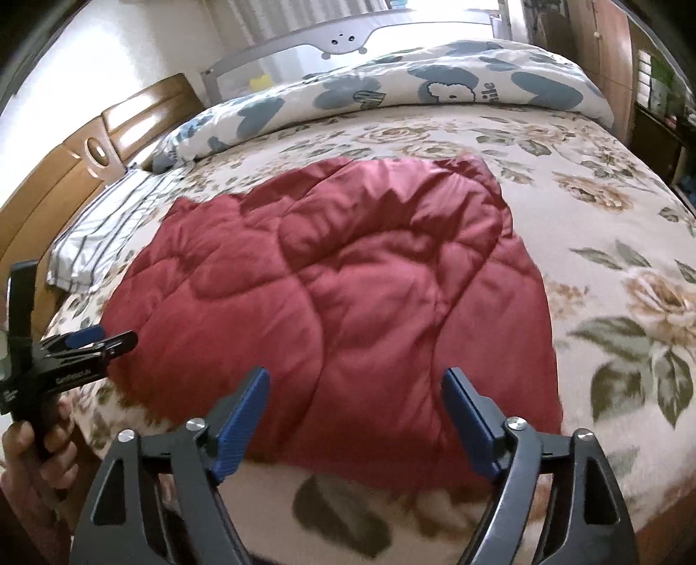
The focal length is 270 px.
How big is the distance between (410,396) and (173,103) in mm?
1938

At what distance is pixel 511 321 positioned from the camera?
0.451ft

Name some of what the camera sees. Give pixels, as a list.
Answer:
- grey bed rail (348, 39)

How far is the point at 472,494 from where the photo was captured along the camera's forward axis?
134mm

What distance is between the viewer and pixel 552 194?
0.316 meters

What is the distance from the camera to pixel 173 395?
15.4 cm

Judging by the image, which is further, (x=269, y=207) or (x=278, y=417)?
(x=269, y=207)

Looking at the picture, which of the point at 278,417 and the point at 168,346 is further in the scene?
the point at 168,346

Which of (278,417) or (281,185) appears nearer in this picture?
(278,417)

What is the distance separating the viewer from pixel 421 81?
2.039 ft

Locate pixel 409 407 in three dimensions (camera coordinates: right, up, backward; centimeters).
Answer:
(2.8, -5.5, -12.4)

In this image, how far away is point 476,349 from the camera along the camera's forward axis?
5.28 inches

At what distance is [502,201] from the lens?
208 millimetres

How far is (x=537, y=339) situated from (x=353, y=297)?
0.374ft

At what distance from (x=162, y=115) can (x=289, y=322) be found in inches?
69.07

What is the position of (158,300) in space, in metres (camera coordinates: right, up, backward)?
(-0.200, -0.003, -0.222)

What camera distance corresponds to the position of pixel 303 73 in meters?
1.156

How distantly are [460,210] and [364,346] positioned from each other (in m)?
0.141
